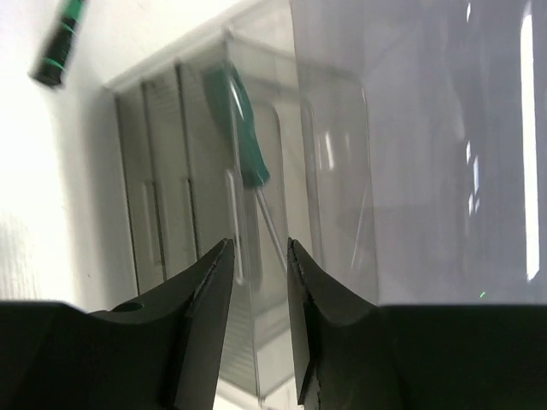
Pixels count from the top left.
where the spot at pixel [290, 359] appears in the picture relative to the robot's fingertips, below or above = Below.
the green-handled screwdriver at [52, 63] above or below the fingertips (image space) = Above.
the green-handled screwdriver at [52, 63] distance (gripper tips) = 23.8 cm.
